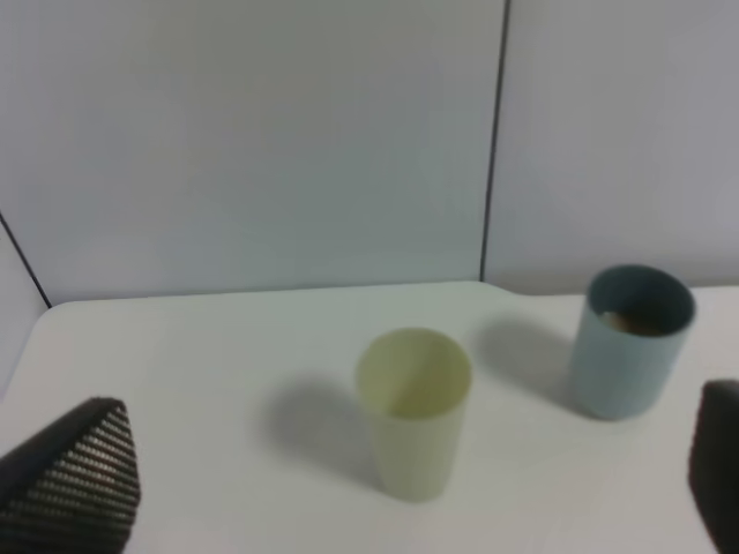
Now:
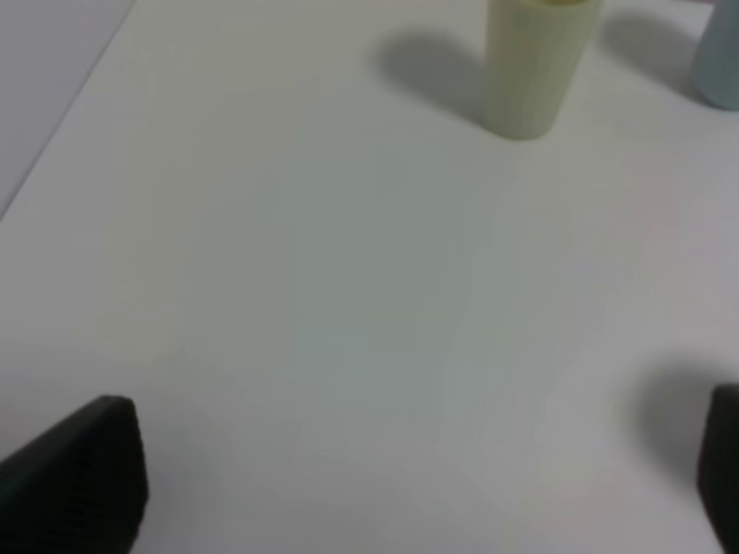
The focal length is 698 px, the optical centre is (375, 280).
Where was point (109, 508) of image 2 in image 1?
on the gripper
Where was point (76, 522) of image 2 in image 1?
on the gripper
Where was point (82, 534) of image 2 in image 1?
on the gripper
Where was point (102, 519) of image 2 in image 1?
on the gripper
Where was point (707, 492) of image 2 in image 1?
on the gripper
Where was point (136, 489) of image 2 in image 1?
on the gripper
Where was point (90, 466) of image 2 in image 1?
on the gripper
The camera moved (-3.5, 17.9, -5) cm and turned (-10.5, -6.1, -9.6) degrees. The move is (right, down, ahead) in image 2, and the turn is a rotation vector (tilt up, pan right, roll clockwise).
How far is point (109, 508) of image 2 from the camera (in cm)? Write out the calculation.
In image 1: it moves with the camera, so can't triangulate
Depth by eye ≈ 11.2 cm
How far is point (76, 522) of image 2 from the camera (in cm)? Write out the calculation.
In image 1: it moves with the camera, so can't triangulate
Depth by eye ≈ 10.2 cm
